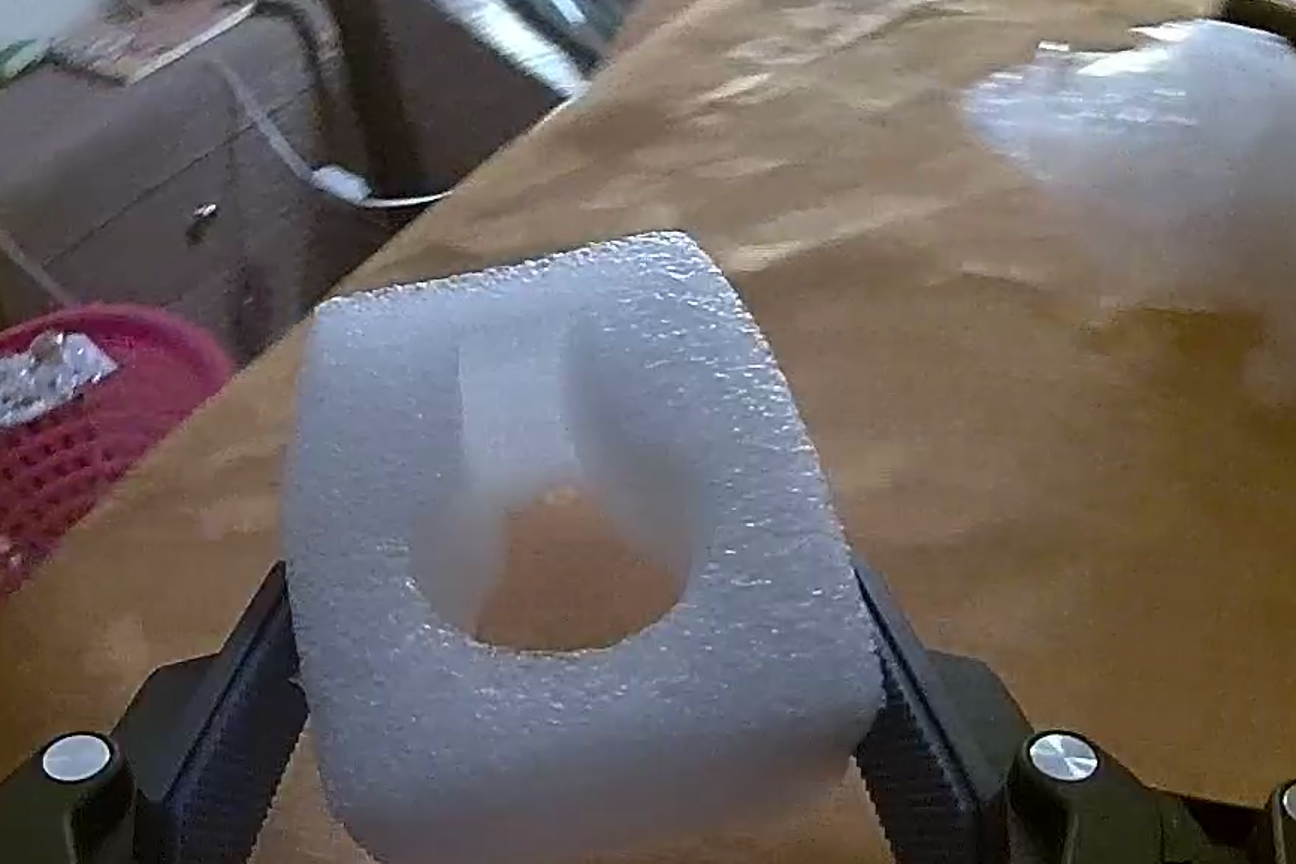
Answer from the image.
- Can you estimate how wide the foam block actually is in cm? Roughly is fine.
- 6 cm
